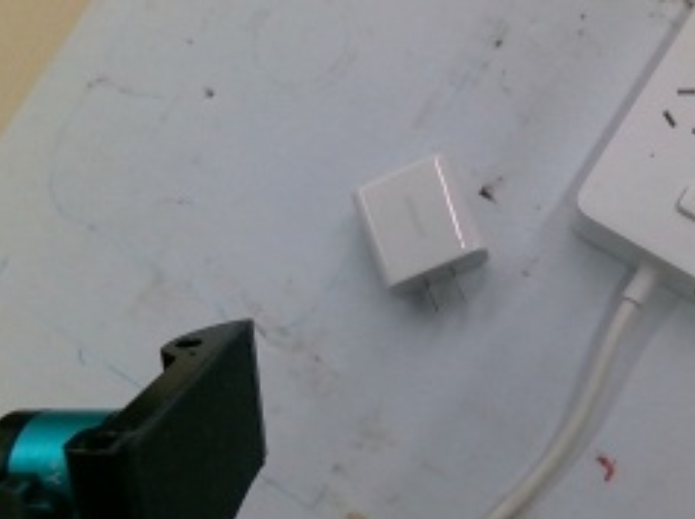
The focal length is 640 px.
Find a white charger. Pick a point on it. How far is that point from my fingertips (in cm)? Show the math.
Where the fingertips would meet: at (500, 361), depth ~ 11.2 cm
White charger: at (427, 246), depth ~ 26.7 cm
Ahead = object depth - fingertip depth = 26.7 - 11.2 = 15.5 cm
Right of the fingertips ~ -1.7 cm
Down from the fingertips ~ -4.6 cm
Straight-line distance = sqrt(ahead**2 + right**2 + down**2) = sqrt(15.5**2 + (-1.7)**2 + (-4.6)**2) = 16.3 cm
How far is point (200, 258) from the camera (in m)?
0.31
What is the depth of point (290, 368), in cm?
29.8
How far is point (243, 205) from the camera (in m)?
0.31
